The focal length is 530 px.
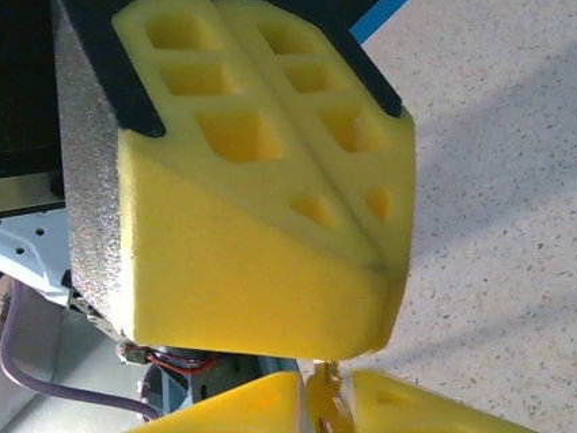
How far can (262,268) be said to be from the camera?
0.067 meters

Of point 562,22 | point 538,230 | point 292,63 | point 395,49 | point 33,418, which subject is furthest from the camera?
point 33,418

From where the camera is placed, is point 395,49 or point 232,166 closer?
point 232,166

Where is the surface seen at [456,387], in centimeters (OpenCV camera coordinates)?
(10.0, 10.2, 31.4)

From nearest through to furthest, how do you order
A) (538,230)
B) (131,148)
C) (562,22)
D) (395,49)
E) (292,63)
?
(131,148)
(292,63)
(538,230)
(562,22)
(395,49)

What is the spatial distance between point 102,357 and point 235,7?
639mm

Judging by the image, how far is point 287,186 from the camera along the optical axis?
0.227 ft

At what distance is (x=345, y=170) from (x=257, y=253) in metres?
0.019

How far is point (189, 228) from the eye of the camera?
0.067m

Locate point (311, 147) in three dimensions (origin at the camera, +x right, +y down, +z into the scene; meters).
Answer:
(0.003, -0.010, 0.077)

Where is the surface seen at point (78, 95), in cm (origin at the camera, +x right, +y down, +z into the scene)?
(-3.0, -1.8, 7.8)

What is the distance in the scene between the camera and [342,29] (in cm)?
10.2

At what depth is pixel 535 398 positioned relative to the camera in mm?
279

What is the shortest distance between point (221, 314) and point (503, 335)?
0.281m

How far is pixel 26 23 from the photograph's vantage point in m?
0.101

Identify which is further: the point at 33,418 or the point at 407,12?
the point at 33,418

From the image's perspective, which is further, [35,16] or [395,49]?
[395,49]

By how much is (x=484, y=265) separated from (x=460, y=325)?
0.141 feet

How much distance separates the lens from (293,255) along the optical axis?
0.215 ft

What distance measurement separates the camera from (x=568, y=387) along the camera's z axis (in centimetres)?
27.0

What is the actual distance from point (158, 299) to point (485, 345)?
286mm

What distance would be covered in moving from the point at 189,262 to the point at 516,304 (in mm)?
291

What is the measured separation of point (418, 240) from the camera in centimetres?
39.8
